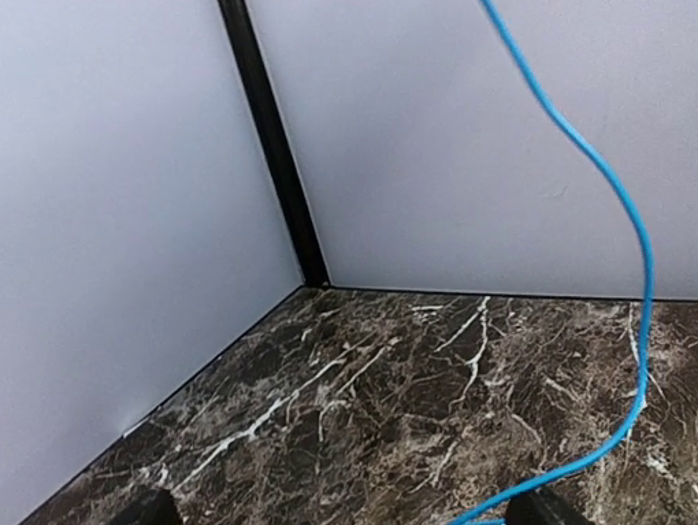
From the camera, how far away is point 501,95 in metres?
0.507

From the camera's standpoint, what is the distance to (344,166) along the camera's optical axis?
0.672 meters

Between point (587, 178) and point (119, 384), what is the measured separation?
604 millimetres

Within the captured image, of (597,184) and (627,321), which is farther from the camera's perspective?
(597,184)

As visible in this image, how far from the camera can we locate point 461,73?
0.519 metres

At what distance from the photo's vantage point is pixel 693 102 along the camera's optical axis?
38.8cm

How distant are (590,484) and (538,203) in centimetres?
35.5

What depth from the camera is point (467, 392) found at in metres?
0.409

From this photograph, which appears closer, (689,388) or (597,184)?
(689,388)

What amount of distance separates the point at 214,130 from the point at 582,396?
55.7 centimetres

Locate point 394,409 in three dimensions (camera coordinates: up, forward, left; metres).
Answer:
(-0.135, 0.418, -0.043)

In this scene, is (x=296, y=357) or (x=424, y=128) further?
(x=424, y=128)

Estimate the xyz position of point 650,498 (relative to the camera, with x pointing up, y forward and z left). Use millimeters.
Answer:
(-159, 247, -207)

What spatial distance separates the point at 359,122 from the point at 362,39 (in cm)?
11.6

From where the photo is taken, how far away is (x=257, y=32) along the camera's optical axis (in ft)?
2.090

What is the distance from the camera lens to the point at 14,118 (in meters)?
0.390

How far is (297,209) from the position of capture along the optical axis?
73.9cm
